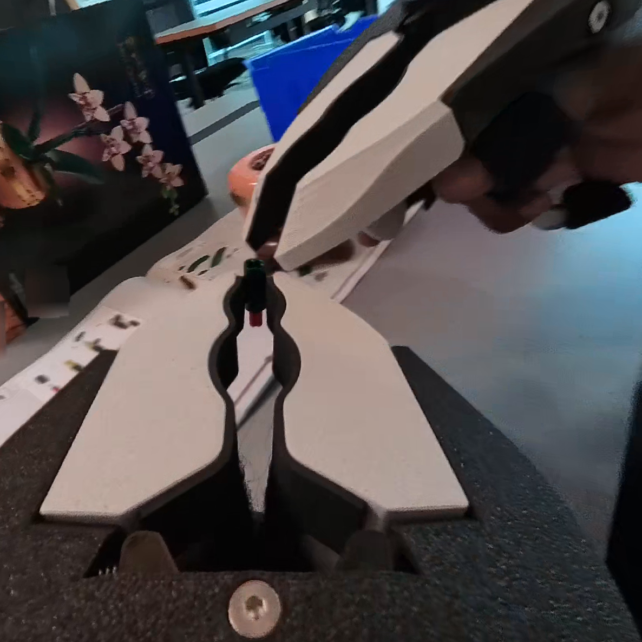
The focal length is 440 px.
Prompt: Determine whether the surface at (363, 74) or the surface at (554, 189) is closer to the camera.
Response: surface at (363, 74)

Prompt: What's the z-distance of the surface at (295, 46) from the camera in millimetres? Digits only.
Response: 488

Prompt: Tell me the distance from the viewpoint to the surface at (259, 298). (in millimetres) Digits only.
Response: 132

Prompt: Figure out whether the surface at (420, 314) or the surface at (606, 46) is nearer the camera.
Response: surface at (606, 46)

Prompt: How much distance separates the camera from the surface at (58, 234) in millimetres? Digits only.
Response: 328

